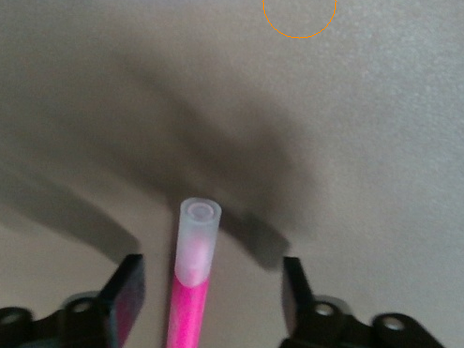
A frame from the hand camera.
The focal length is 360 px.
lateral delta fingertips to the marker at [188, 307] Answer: 1.0 cm left
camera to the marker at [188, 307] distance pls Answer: 16.2 cm
